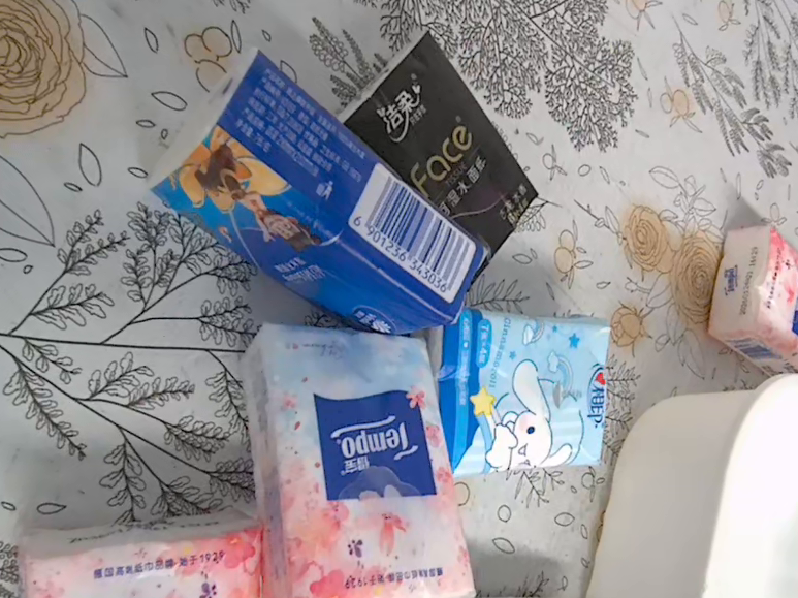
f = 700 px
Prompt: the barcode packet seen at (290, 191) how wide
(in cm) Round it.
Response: I'd put it at 4 cm.

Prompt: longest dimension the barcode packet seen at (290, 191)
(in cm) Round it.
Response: Estimated 7 cm.

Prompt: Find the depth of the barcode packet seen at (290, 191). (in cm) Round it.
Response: Somewhere near 16 cm.

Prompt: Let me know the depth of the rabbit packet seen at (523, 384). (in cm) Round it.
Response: Estimated at 23 cm.

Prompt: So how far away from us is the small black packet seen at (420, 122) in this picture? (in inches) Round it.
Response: Roughly 8 in from the viewpoint.

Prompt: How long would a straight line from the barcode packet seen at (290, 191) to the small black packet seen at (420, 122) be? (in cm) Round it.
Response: approx 7 cm

